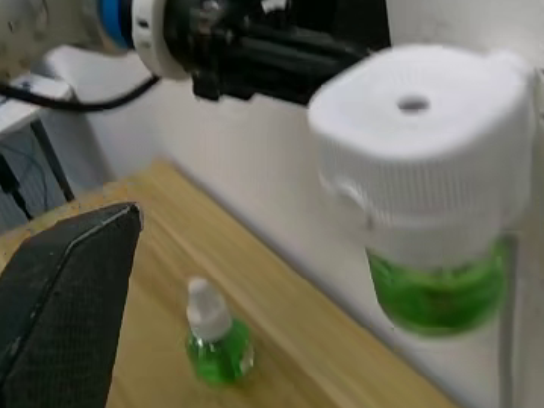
The width of the white cap at <208, 313> is 2.6 cm.
The maximum extent of the white cap at <208, 313> is roughly 4.4 cm.
